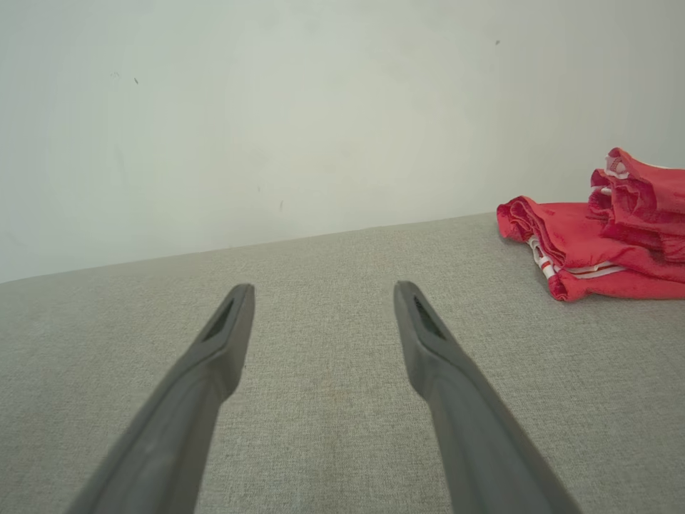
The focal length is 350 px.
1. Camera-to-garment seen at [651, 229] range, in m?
0.272 metres
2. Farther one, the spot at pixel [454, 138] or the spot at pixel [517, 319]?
The spot at pixel [454, 138]
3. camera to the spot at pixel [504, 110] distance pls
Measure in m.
0.553 metres
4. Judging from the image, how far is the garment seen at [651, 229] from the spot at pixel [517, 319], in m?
0.129 metres
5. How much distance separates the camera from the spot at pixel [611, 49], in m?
0.512 metres
